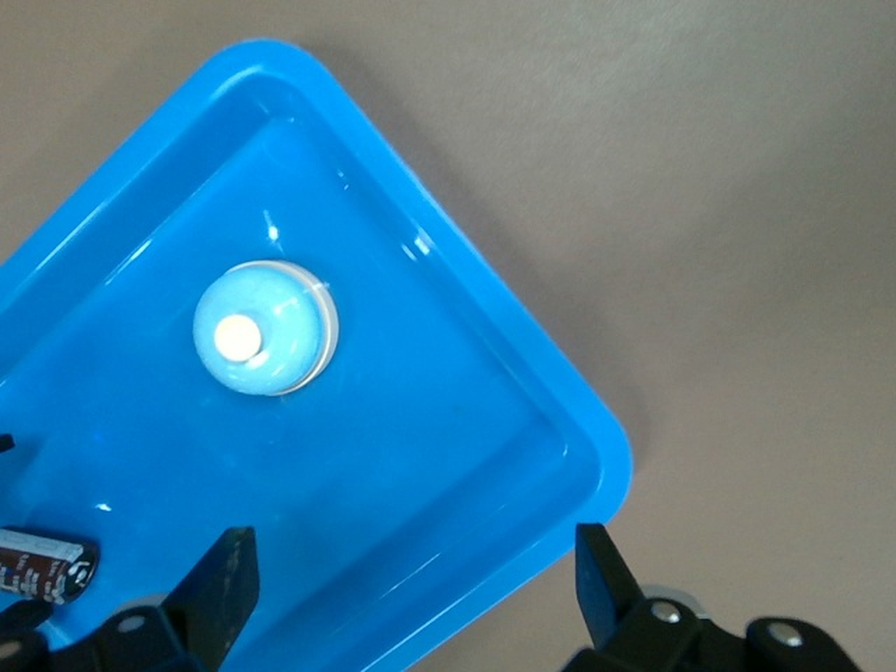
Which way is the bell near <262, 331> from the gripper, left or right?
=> Relative to my fingers, the bell near <262, 331> is on my left.
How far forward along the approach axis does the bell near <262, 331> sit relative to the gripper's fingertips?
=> The along-axis distance from the fingertips to the bell near <262, 331> works out to 7.2 cm.
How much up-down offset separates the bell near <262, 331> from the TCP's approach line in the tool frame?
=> For the arm to point straight at the bell near <262, 331>, its up/down shift in the gripper's own frame is 5.5 cm up.
